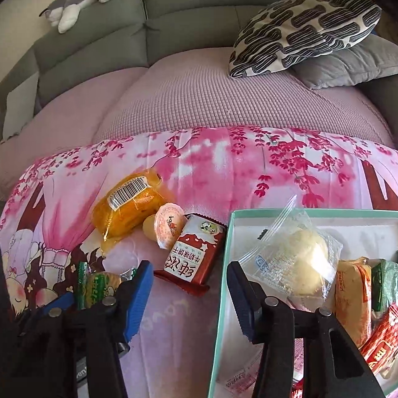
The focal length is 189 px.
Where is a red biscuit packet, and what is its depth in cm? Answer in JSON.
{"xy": [193, 254], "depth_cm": 16.9}
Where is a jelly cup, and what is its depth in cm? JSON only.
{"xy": [169, 227], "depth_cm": 18.7}
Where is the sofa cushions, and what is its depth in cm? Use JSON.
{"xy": [184, 100], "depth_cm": 32.1}
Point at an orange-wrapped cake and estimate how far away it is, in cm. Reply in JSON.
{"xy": [126, 210], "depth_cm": 19.2}
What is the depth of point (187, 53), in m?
0.504
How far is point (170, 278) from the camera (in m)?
0.164
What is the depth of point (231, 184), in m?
0.215
